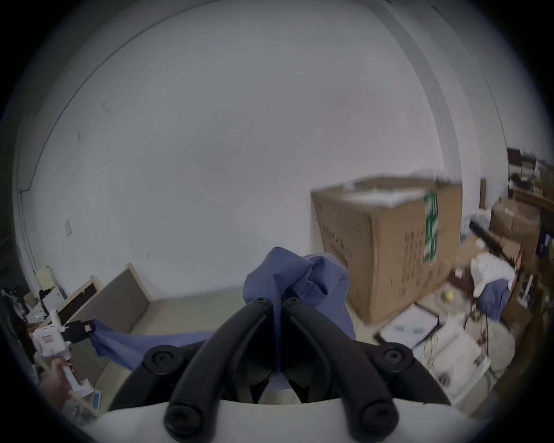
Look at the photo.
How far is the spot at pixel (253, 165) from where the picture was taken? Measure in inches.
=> Roughly 35.6in from the viewpoint.
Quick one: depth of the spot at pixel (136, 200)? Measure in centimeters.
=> I'd say 88.6cm.
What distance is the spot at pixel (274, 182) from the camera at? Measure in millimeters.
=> Depth: 934mm.
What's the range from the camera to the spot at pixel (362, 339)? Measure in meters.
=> Its depth is about 0.461m.
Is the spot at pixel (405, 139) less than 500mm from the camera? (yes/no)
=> no
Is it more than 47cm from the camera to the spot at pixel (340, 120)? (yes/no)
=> yes
